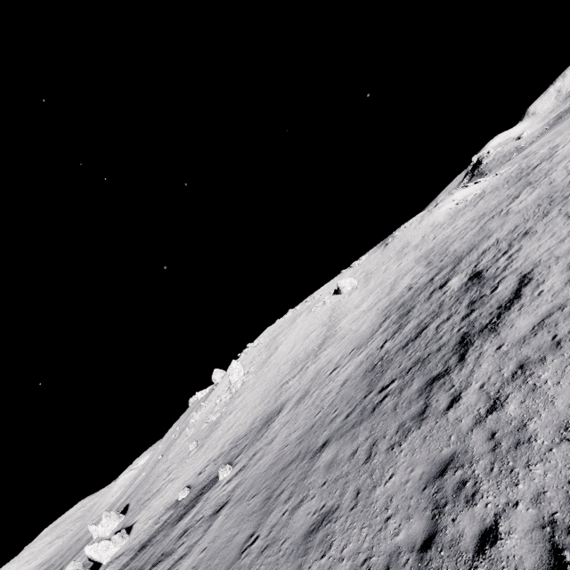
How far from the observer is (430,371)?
11055mm

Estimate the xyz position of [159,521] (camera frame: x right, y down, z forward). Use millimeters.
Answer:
(-10318, 19498, 23500)

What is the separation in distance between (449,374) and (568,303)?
3.98 metres

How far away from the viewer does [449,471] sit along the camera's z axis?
21.4 ft

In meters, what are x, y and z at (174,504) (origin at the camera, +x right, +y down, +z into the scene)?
(-9.56, 18.93, 24.58)

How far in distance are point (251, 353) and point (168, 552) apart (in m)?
39.4

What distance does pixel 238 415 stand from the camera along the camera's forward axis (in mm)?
34375

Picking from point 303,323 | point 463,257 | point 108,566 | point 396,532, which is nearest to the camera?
point 396,532

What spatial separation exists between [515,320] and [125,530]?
36158 mm

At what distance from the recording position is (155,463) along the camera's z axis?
187ft

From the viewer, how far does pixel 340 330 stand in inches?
1299

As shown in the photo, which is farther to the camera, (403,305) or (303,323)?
(303,323)

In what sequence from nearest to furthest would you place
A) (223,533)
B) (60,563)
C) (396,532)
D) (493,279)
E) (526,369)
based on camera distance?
1. (396,532)
2. (526,369)
3. (223,533)
4. (493,279)
5. (60,563)

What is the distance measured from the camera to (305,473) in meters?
11.8

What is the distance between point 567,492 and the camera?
14.7ft

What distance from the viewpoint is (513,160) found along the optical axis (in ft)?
182

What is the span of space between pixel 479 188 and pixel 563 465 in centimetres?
5179

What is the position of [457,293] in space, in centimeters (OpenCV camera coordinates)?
(985, 48, 1628)

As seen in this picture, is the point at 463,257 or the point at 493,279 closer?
the point at 493,279

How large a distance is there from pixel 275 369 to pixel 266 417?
1284 cm

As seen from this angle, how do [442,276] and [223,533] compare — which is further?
[442,276]

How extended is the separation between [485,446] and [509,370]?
2.56 metres

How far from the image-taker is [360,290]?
42.5m
